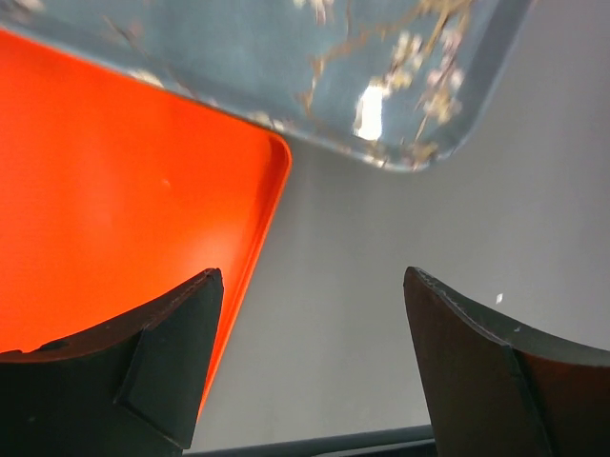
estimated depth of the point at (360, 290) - 0.246 meters
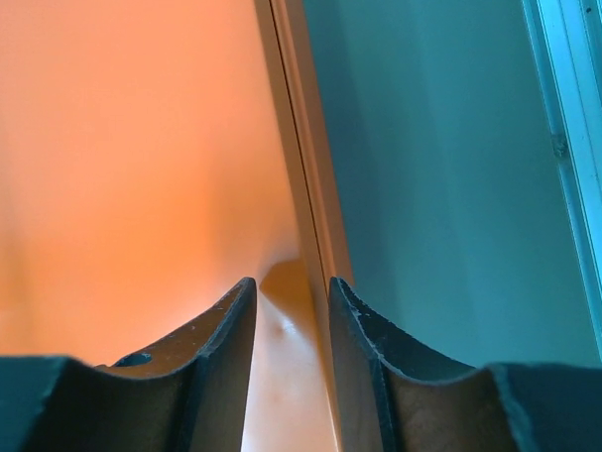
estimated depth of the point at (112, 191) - 0.175 meters
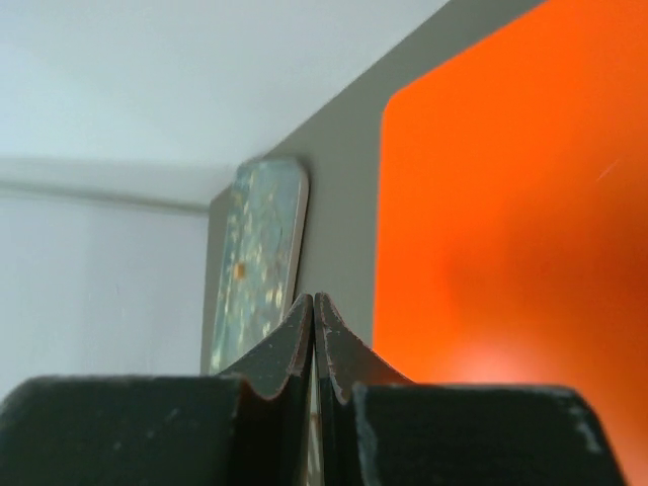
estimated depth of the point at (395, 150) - 0.237 meters
